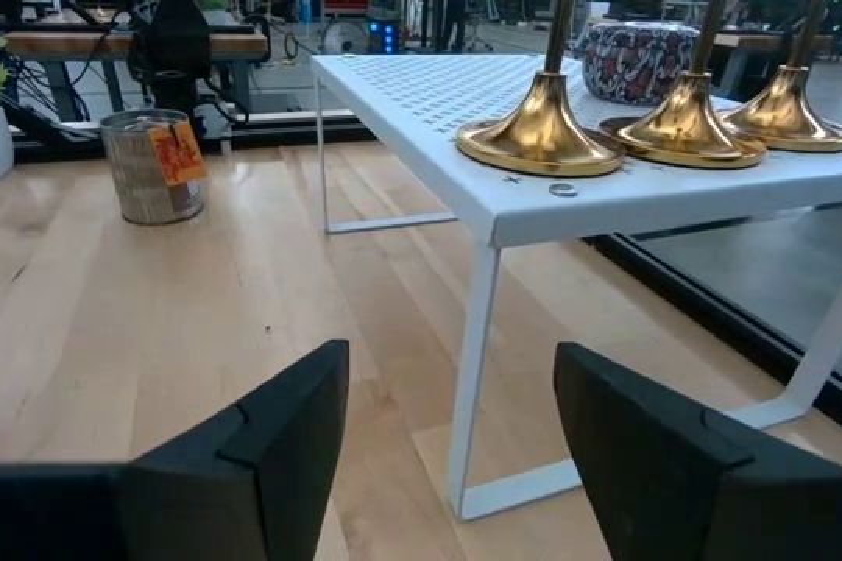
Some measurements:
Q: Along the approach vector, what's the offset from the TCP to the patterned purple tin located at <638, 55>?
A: 20.7 cm forward.
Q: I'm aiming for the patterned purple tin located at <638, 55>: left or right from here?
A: Confirmed: right.
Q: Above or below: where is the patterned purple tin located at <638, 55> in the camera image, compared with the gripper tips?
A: The patterned purple tin located at <638, 55> appears above the gripper tips in the camera image.
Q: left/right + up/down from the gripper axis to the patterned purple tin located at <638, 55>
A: Shift 11.4 cm right and 7.4 cm up.
